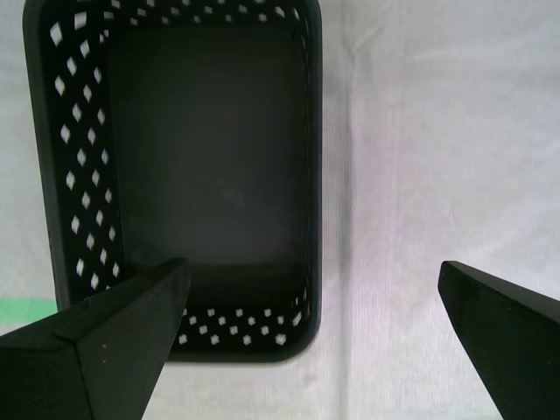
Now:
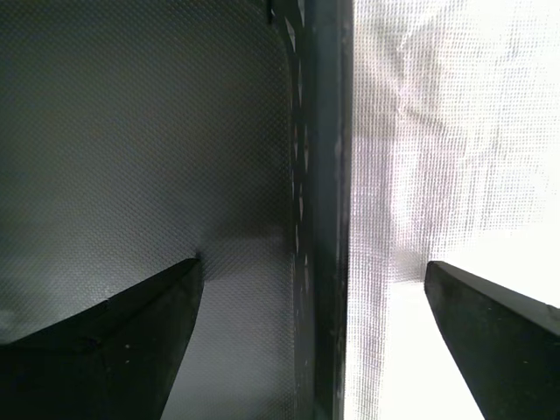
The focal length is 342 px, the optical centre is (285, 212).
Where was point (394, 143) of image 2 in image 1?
[352, 96]
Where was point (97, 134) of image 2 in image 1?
[208, 91]
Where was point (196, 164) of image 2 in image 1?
[255, 106]
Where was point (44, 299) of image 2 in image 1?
[170, 180]
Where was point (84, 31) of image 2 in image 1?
[208, 43]
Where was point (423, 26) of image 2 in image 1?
[364, 42]
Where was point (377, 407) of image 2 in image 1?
[349, 249]
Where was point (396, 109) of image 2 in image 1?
[352, 80]
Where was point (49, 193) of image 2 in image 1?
[181, 121]
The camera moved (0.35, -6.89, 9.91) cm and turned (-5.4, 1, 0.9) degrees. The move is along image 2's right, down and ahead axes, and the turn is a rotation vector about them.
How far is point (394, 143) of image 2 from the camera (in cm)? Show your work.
Same point in image 1: (352, 96)
Lens distortion: small
Without the rotation = (352, 96) rotated by (5.4, -1, -0.9) degrees = (346, 58)
Shift in y = 58 - 143 = -85 px
Pixels from centre = 58 - 212 = -154 px
Depth = (focal length · move down - pixels from centre · move ahead) / shift = (342 · (-6.89) - (-154) · 9.91) / (-85) = (-2356.38 - (-1526.14)) / (-85) = -830.24 / (-85) = 9.8 cm
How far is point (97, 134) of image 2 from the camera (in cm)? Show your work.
Same point in image 1: (208, 91)
Lens distortion: small
Without the rotation = (208, 91) rotated by (5.4, -1, -0.9) degrees = (196, 54)
Shift in x = 196 - 97 = 99 px
Pixels from centre = 196 - 285 = -89 px
Depth = (focal length · move right - pixels from centre · move ahead) / shift = (342 · 0.35 - (-89) · 9.91) / 99 = (119.7 - (-881.99)) / 99 = 1001.69 / 99 = 10.1 cm
